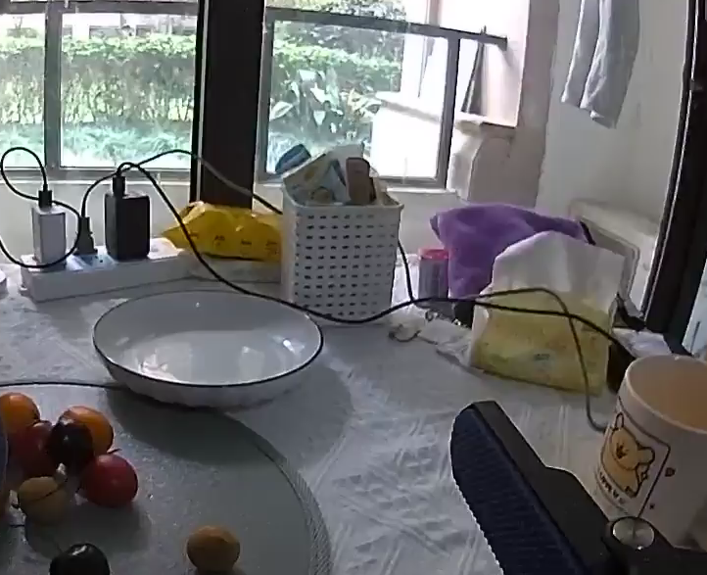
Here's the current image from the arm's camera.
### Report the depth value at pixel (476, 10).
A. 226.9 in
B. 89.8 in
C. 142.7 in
B

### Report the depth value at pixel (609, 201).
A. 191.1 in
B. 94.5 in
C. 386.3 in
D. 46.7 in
B

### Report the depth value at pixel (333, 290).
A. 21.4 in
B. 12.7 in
A

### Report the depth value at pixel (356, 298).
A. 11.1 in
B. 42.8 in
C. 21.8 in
C

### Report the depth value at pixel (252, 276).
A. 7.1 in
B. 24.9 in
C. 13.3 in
B

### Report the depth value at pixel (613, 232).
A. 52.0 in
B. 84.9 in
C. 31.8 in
B

